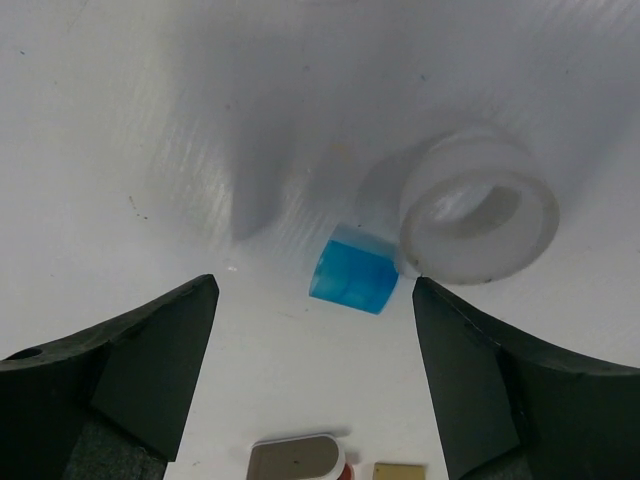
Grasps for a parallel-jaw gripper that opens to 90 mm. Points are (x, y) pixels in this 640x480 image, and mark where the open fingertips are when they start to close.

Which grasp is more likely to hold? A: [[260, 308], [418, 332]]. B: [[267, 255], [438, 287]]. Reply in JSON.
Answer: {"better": "B", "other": "misses"}

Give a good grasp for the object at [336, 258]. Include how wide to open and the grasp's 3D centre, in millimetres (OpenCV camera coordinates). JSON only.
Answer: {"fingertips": [[338, 310], [372, 228]], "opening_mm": 46, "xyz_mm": [11, 15, 165]}

